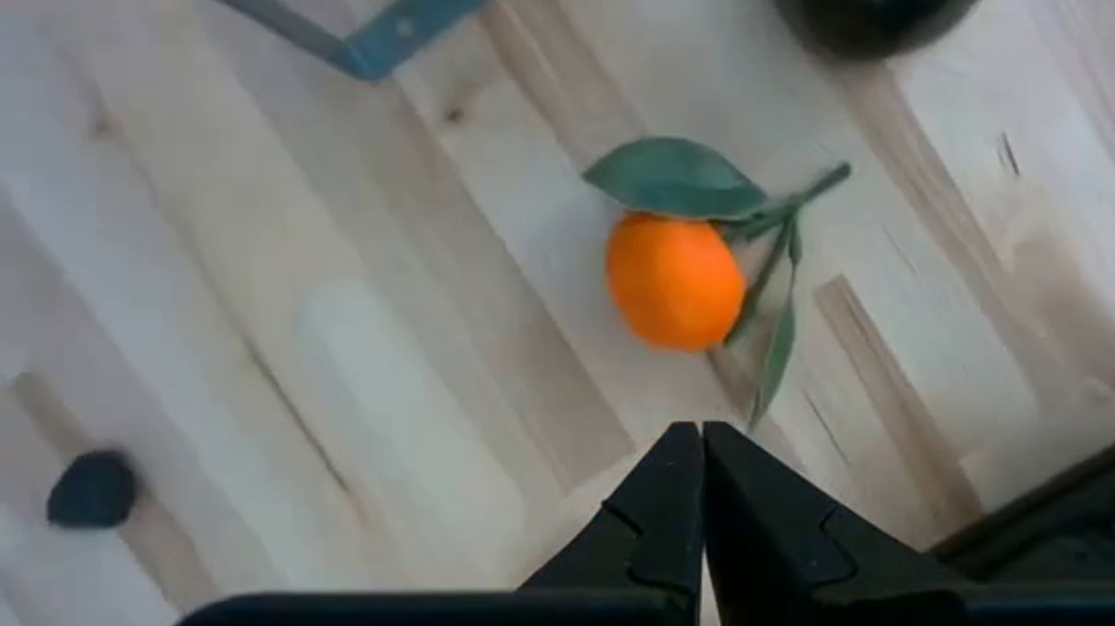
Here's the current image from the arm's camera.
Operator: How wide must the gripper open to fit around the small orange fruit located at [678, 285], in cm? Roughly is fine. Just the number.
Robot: 4
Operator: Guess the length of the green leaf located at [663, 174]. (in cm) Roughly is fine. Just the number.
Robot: 5
